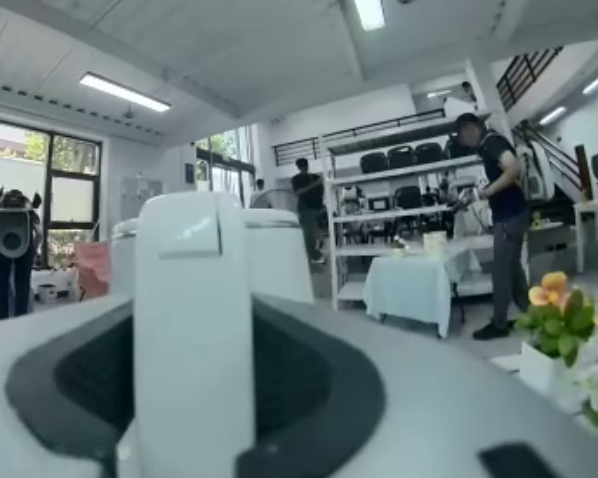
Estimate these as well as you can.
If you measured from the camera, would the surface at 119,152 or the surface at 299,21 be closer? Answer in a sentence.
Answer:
From the camera's viewpoint, the closer of the surface at 119,152 and the surface at 299,21 is the surface at 299,21.
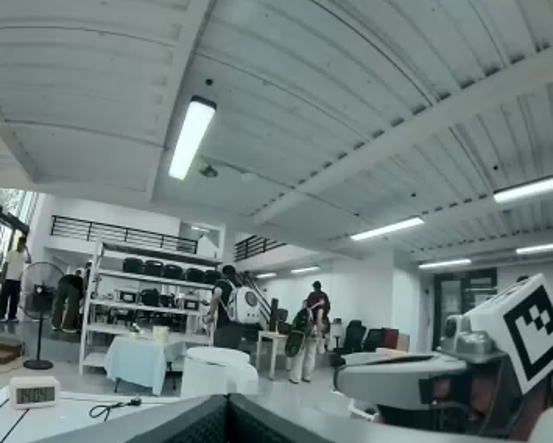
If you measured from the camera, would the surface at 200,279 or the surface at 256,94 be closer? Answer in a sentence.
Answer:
From the camera's viewpoint, the closer of the surface at 200,279 and the surface at 256,94 is the surface at 256,94.
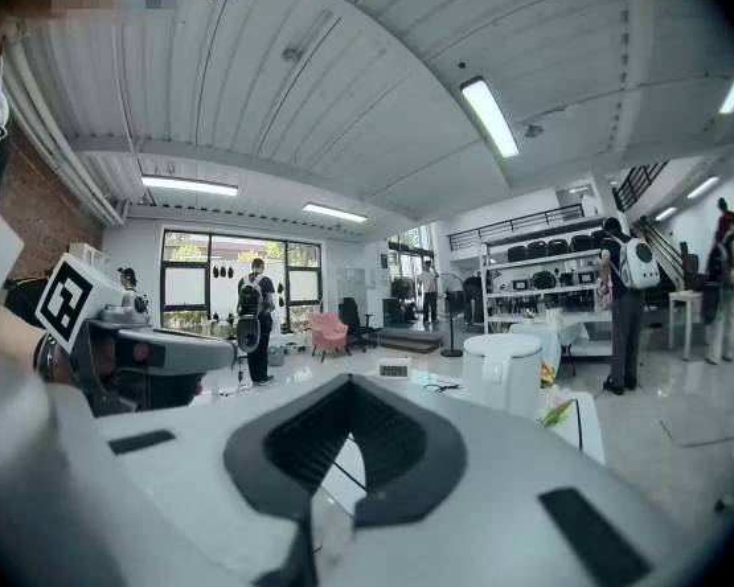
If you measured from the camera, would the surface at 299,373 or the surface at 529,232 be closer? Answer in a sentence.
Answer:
From the camera's viewpoint, the closer of the surface at 299,373 and the surface at 529,232 is the surface at 529,232.
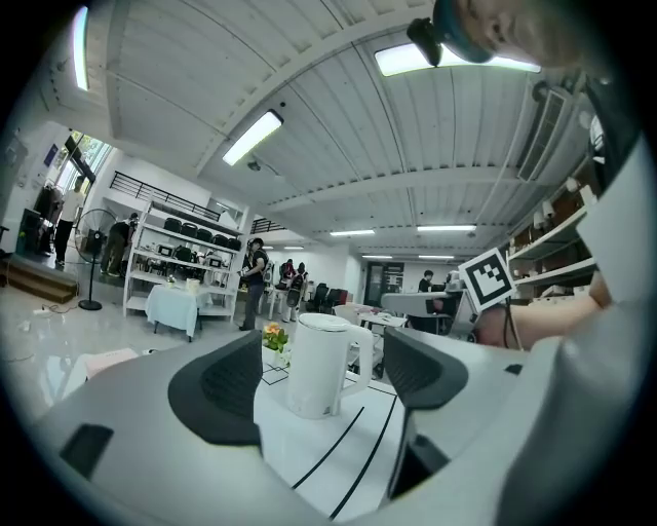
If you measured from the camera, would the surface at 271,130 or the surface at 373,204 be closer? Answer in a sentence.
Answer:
From the camera's viewpoint, the closer of the surface at 271,130 and the surface at 373,204 is the surface at 271,130.
